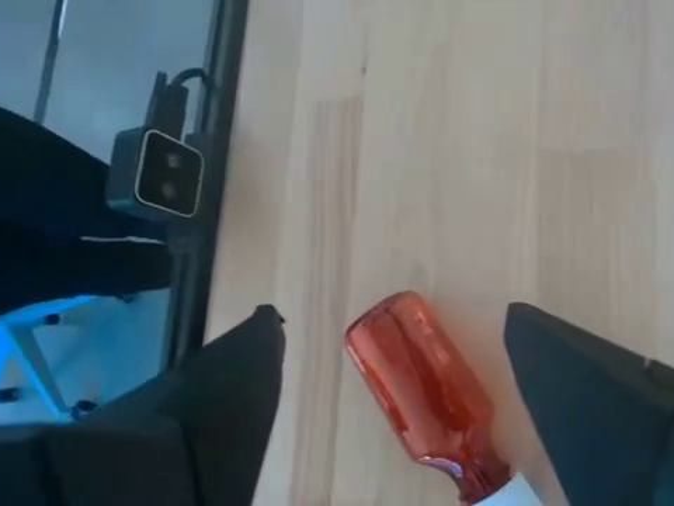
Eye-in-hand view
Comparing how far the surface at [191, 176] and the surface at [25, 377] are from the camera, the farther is the surface at [25, 377].
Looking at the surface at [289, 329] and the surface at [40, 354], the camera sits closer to the surface at [289, 329].
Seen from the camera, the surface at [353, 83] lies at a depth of 26.1 cm.
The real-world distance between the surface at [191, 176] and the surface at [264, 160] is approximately 4.4 cm.
